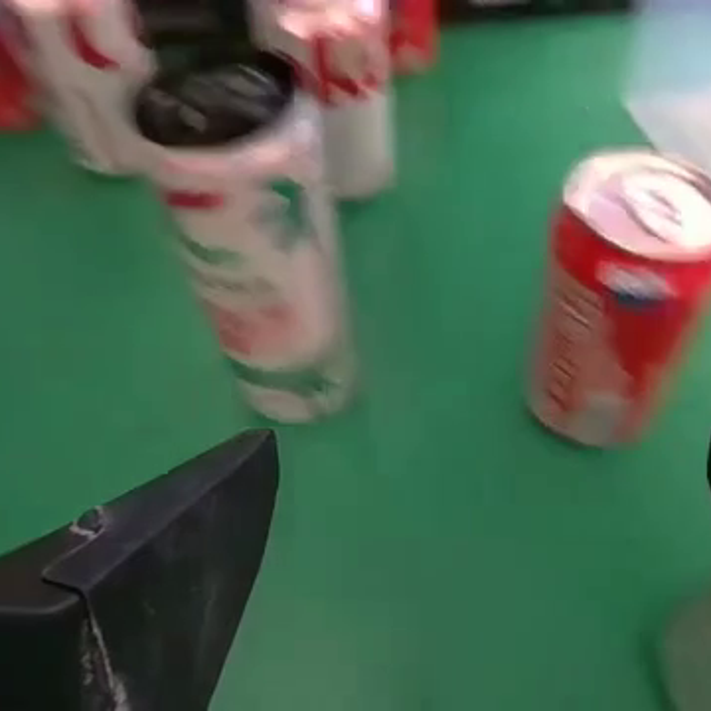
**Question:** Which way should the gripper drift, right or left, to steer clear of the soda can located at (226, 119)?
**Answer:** Right

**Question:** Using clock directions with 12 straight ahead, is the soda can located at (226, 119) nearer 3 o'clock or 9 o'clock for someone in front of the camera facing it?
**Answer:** 3 o'clock

